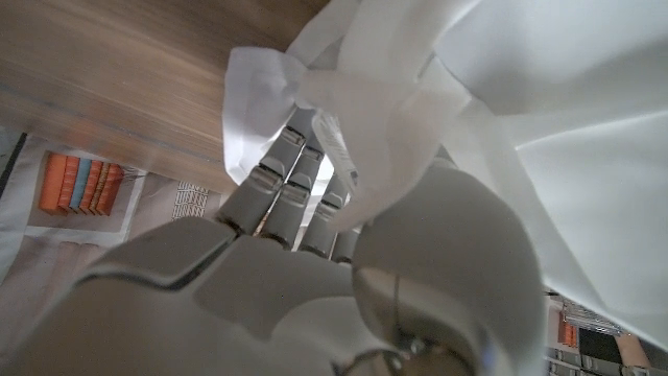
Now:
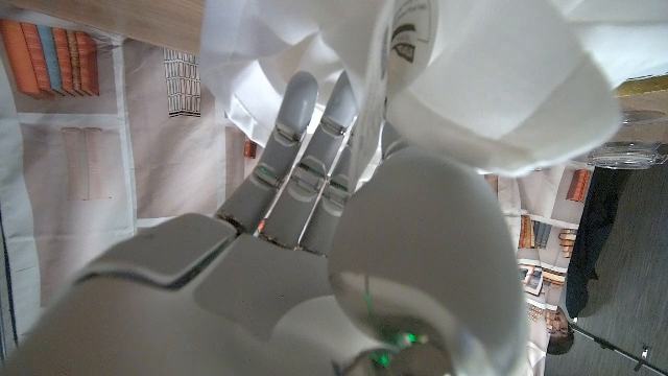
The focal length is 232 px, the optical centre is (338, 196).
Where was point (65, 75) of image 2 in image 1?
[86, 196]
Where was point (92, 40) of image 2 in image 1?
[122, 170]
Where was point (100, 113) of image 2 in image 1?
[104, 231]
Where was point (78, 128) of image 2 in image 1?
[77, 243]
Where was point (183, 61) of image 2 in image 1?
[194, 190]
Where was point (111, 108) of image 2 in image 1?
[115, 226]
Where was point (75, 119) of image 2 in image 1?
[78, 234]
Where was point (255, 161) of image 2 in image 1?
hidden
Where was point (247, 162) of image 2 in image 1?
hidden
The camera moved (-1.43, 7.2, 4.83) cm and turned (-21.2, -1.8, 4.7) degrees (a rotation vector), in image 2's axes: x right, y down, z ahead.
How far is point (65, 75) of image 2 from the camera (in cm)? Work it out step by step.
In image 1: (86, 196)
Lens distortion: small, but non-square pixels can throw off triangulation
Depth ≈ 43.1 cm
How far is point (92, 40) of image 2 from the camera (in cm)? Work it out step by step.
In image 1: (122, 170)
Lens distortion: small, but non-square pixels can throw off triangulation
Depth ≈ 43.6 cm
